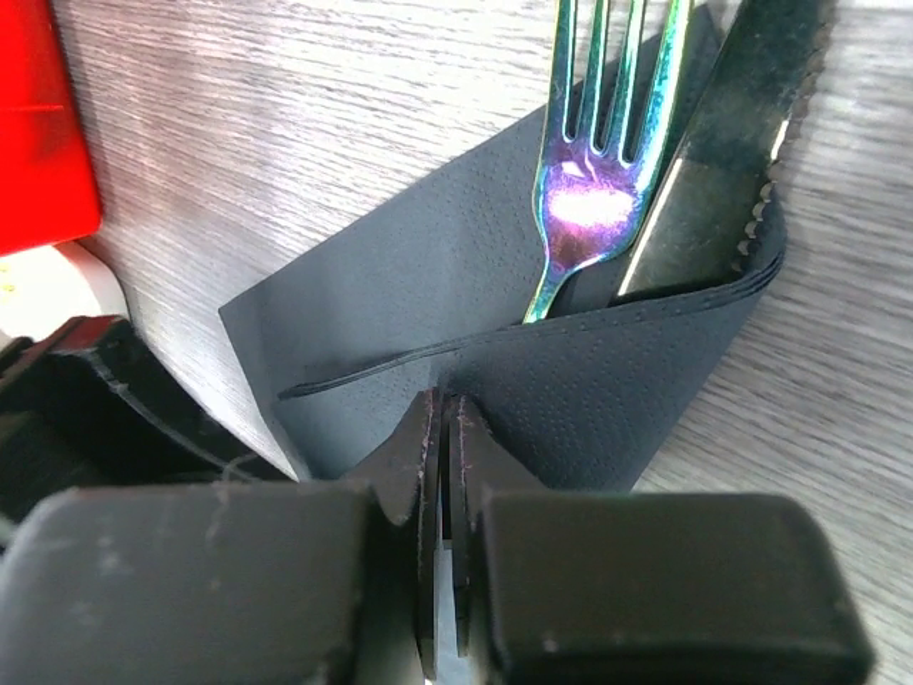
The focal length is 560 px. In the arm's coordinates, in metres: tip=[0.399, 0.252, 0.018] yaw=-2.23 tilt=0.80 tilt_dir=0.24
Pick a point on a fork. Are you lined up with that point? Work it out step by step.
Fork: pixel (591, 191)
Where the gripper would land if lowered straight down: (458, 402)
Offset right in the image: about 0.035 m
Offset up in the image: about 0.060 m
Image right, in the arm's axes = (cos(yaw), sin(yaw)) = (cos(-2.23), sin(-2.23)) = (-0.612, -0.790)
Image up, in the arm's axes = (-sin(yaw), cos(yaw)) = (0.790, -0.612)
Move = offset right * image right + offset up * image up = 0.035 * (-0.612, -0.790) + 0.060 * (0.790, -0.612) = (0.026, -0.064) m
Target = tip + move = (0.399, 0.252) + (0.026, -0.064) = (0.425, 0.188) m
Distance to move = sqrt(0.026^2 + (-0.064)^2) = 0.069 m
Lined up (within 0.02 m)? 0.069 >= 0.02, so no
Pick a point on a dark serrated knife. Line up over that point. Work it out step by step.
Dark serrated knife: pixel (715, 193)
Where the gripper would land if lowered straight down: (458, 402)
Offset right in the image: about 0.058 m
Offset up in the image: about 0.063 m
Image right, in the arm's axes = (cos(yaw), sin(yaw)) = (cos(-2.23), sin(-2.23)) = (-0.612, -0.790)
Image up, in the arm's axes = (-sin(yaw), cos(yaw)) = (0.790, -0.612)
Move = offset right * image right + offset up * image up = 0.058 * (-0.612, -0.790) + 0.063 * (0.790, -0.612) = (0.014, -0.084) m
Target = tip + move = (0.399, 0.252) + (0.014, -0.084) = (0.413, 0.168) m
Distance to move = sqrt(0.014^2 + (-0.084)^2) = 0.085 m
Lined up already (within 0.02 m)? 0.085 >= 0.02, so no
